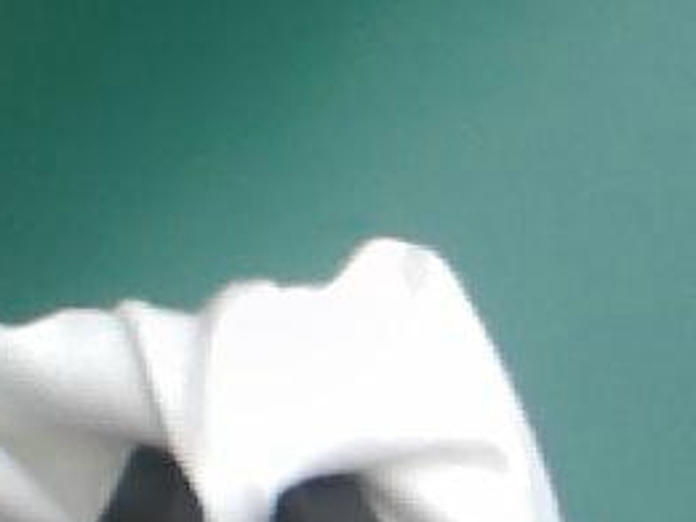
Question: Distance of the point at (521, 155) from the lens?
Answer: roughly 53.6 centimeters

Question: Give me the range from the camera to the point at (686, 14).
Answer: roughly 58.7 centimeters

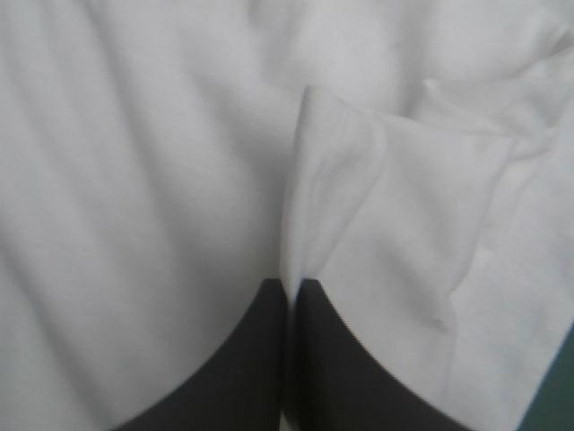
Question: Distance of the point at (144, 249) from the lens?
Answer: roughly 16.4 centimeters

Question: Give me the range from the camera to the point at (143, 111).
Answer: roughly 16.6 centimeters

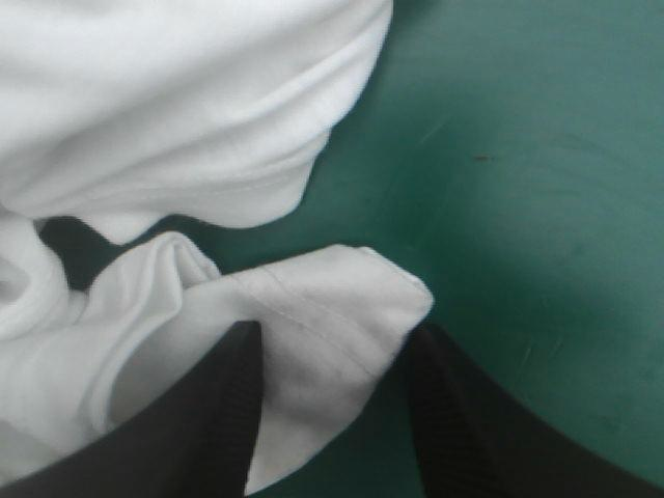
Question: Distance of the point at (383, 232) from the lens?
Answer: roughly 12.3 centimeters

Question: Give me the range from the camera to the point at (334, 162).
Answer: roughly 12.2 centimeters

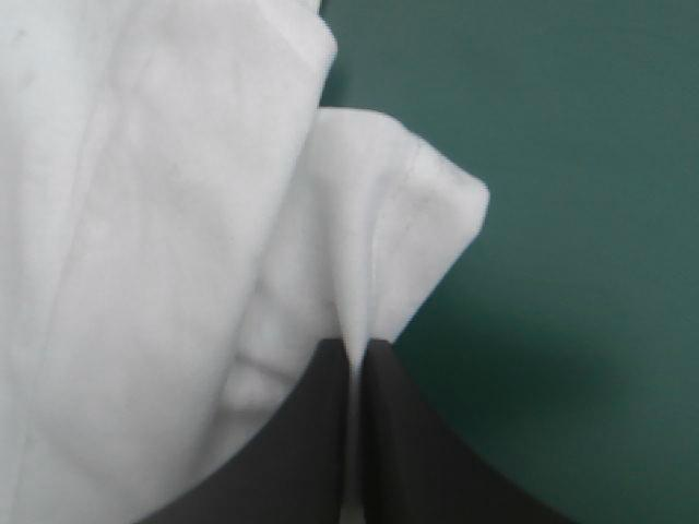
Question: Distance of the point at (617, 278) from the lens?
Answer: roughly 12.4 centimeters

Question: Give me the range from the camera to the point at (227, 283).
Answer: roughly 11.8 centimeters

